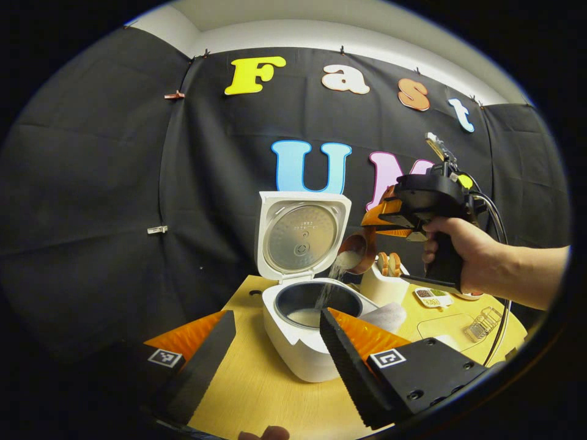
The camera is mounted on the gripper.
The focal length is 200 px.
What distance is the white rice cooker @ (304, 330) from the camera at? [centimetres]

31.9

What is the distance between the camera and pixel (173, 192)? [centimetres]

75.3

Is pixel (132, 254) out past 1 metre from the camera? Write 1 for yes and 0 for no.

0

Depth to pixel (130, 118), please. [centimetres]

46.2

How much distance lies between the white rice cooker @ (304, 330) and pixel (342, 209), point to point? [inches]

12.8

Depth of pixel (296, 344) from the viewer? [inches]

10.2

